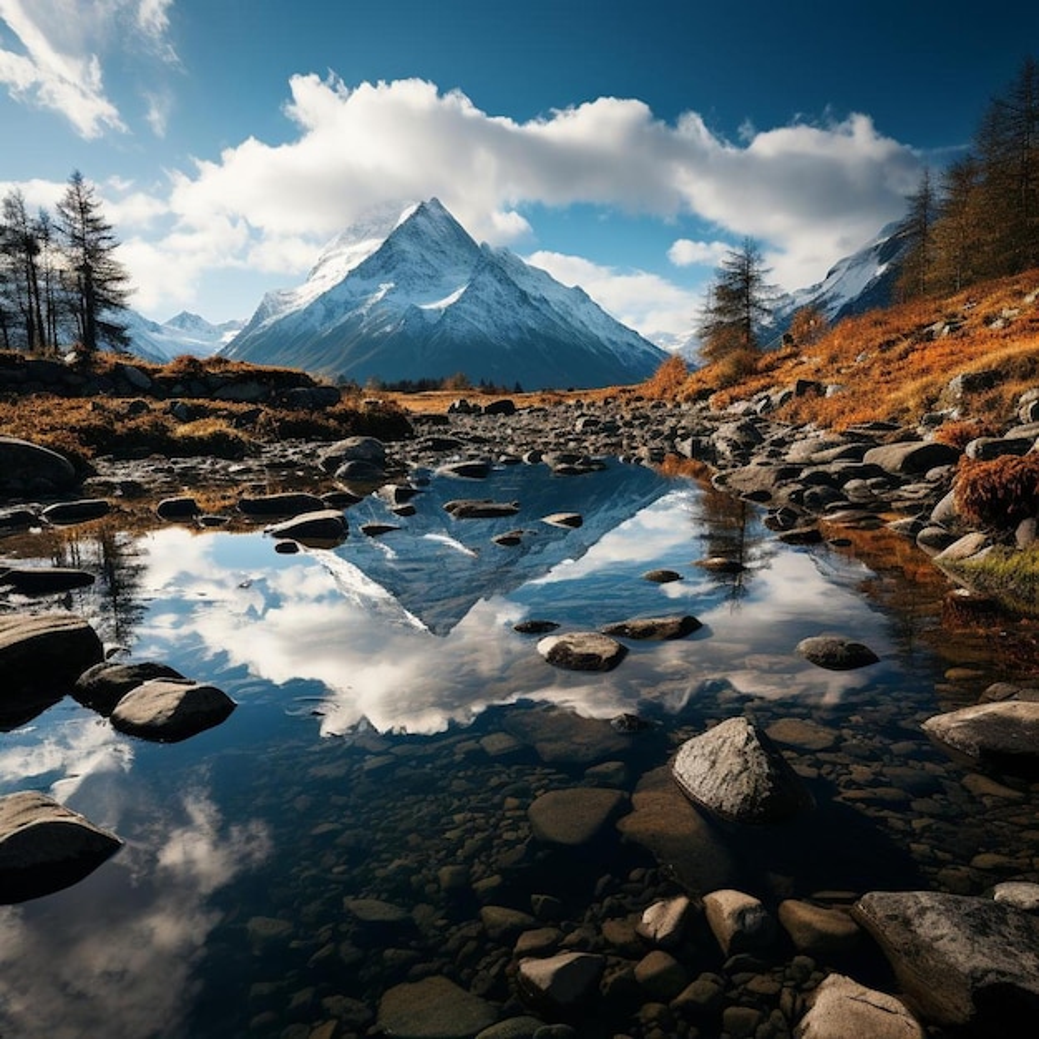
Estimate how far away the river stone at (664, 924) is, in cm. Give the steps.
Edges: (637, 921), (688, 921)
True span: about 25.4 cm
Apparent span = 688 - 637 = 51 px
Focal length: about 650 px
Distance = focal length * true span / apparent span = 650 * 25.4 / 51 = 323.7 cm
